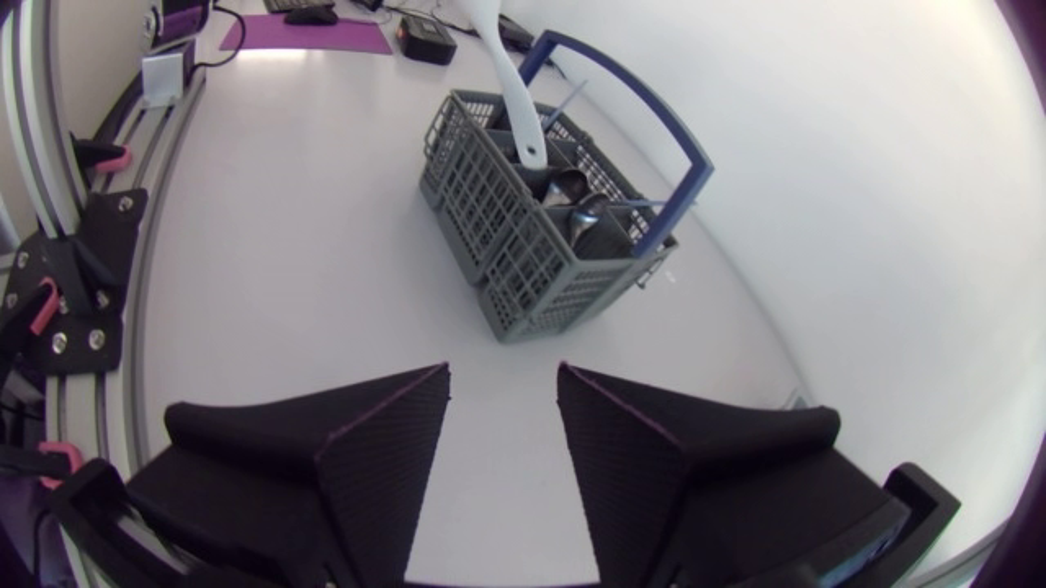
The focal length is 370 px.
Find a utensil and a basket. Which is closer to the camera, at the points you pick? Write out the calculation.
Utensil: pixel (590, 209), depth ≈ 28.7 cm
Basket: pixel (549, 283), depth ≈ 25.0 cm
Compare the depths: 25.0 < 28.7
Closer: basket
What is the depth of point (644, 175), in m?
0.726
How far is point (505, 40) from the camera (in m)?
0.967
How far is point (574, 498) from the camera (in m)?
0.249
